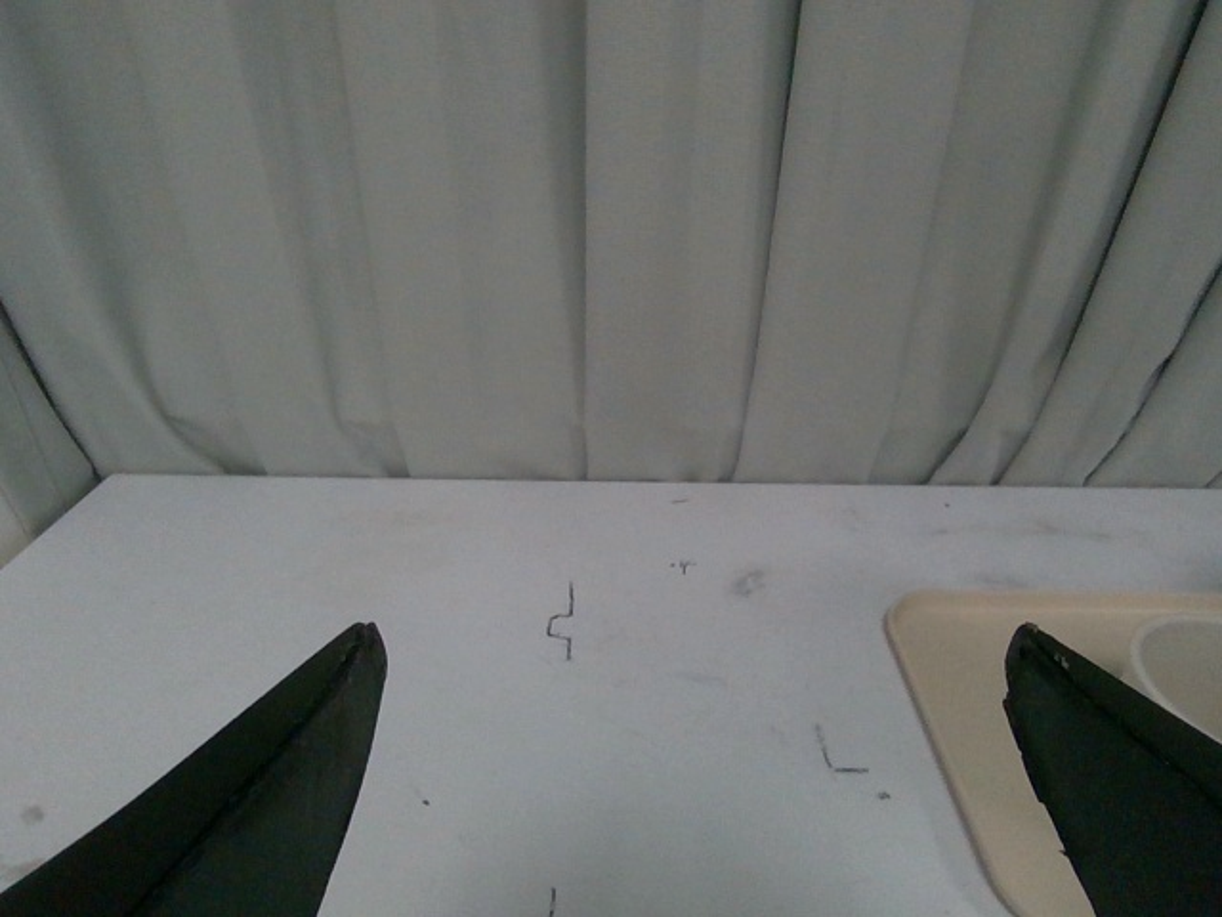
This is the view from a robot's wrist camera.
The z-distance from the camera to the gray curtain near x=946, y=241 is 49.3 centimeters.
